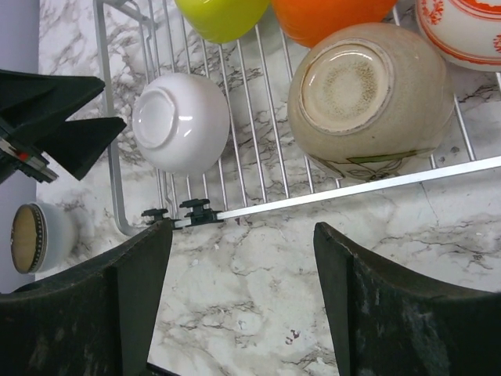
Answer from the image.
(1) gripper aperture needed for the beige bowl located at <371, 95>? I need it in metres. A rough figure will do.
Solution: 0.11 metres
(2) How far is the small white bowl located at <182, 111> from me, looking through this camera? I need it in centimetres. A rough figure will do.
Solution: 29 centimetres
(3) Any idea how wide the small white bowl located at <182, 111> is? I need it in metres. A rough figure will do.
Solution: 0.10 metres
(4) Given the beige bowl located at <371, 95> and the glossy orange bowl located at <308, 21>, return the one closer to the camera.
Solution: the beige bowl
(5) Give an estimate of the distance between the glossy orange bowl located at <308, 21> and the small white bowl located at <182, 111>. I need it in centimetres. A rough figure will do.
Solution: 13 centimetres
